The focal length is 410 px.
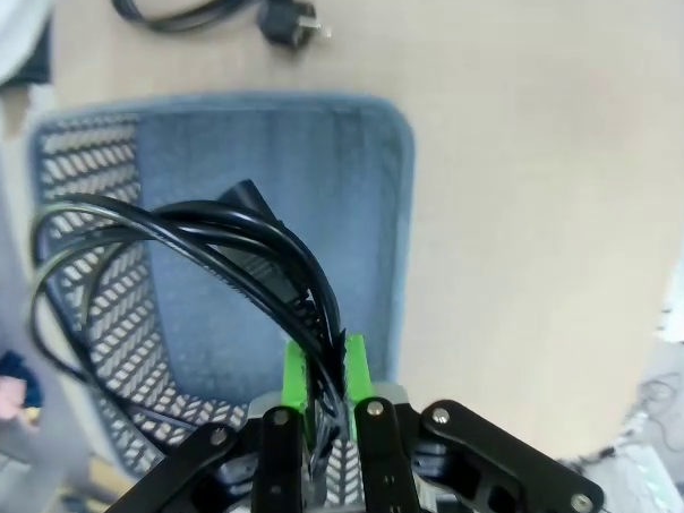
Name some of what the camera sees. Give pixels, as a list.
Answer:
- coiled cable (223, 227)

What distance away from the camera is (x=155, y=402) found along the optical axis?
0.36 m

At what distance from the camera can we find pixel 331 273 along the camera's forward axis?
1.119 ft

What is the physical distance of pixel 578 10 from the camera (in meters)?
0.24

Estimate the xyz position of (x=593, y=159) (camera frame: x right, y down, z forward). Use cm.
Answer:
(20.6, -8.1, 28.7)

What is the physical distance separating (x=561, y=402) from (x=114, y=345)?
435 millimetres

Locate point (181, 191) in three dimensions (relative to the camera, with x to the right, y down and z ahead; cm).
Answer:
(-13.3, -5.4, 32.2)

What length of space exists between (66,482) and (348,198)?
3221mm

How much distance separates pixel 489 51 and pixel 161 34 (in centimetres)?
25.6

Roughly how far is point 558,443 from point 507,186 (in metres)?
0.32

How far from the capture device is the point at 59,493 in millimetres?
2106

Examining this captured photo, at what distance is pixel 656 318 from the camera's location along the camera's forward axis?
334 millimetres

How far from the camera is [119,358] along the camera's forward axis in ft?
0.98

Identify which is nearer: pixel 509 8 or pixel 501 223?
pixel 509 8

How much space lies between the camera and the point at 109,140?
26.9cm

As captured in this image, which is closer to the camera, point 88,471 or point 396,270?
point 396,270

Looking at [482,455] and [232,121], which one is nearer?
[482,455]

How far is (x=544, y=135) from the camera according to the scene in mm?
285
